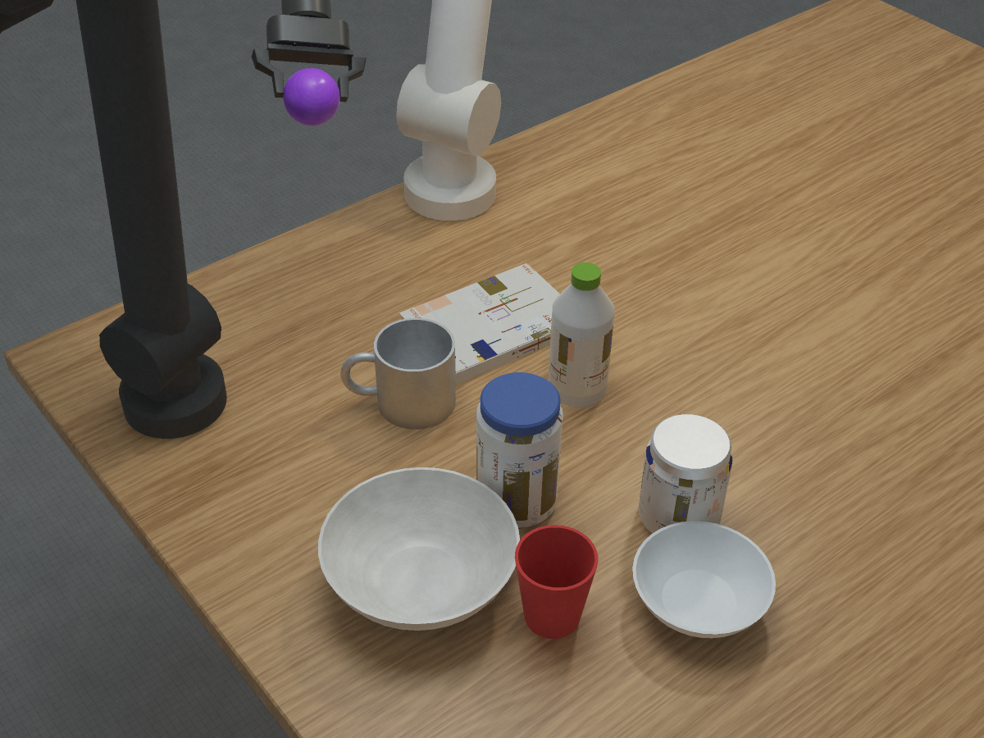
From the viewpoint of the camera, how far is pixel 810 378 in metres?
1.41

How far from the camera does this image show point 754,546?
1.18m

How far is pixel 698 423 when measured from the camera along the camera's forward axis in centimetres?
120.5

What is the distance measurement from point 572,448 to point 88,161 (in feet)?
6.30

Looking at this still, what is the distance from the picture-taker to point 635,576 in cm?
115.3

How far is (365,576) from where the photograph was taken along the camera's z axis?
46.81 inches

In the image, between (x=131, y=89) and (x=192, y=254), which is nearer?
(x=131, y=89)

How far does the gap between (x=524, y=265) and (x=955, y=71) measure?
0.83 m

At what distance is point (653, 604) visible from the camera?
45.65 inches

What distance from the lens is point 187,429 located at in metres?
1.32

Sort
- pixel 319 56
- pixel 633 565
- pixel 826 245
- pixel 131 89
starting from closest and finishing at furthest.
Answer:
pixel 131 89 < pixel 633 565 < pixel 319 56 < pixel 826 245

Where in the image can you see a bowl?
(703, 579)

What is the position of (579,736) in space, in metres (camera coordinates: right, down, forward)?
(0.074, 0.311, 1.076)

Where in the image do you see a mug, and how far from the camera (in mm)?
[406, 387], 1303 mm

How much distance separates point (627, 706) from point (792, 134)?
97.0 centimetres

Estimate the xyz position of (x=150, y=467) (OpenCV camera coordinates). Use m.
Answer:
(-0.348, 0.101, 1.298)

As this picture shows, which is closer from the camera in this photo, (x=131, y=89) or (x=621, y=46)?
(x=131, y=89)

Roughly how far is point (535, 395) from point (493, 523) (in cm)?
13.0

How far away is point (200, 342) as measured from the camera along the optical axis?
1292 mm
